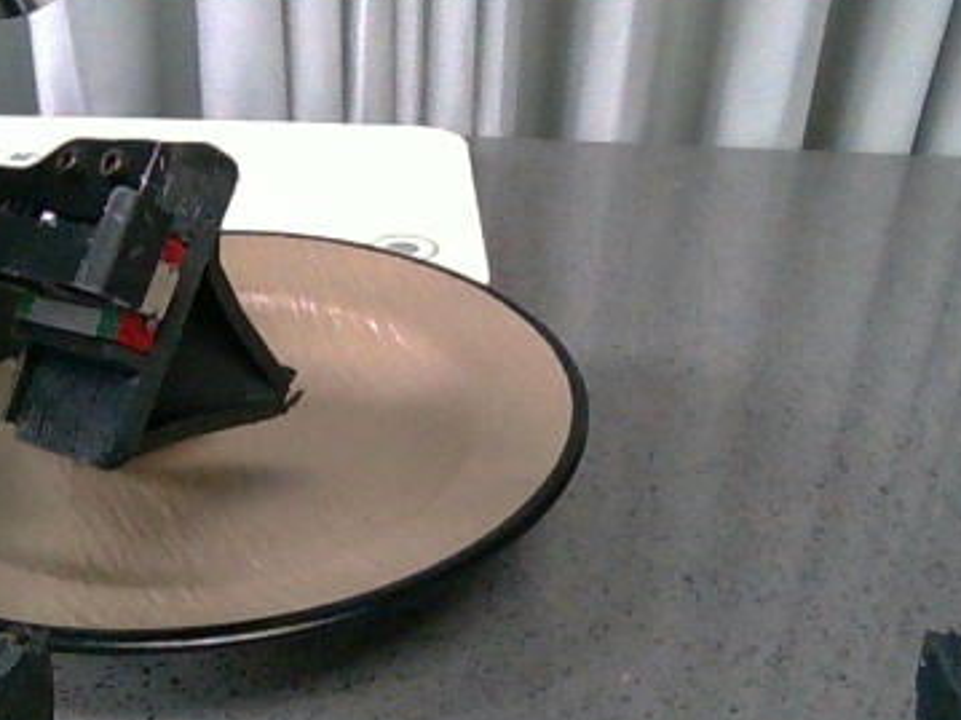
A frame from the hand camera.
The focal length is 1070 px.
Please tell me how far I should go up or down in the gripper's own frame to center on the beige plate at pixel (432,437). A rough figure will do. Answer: down: 9cm
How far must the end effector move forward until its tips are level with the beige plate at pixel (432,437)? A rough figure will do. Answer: 20cm
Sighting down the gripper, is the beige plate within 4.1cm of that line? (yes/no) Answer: no
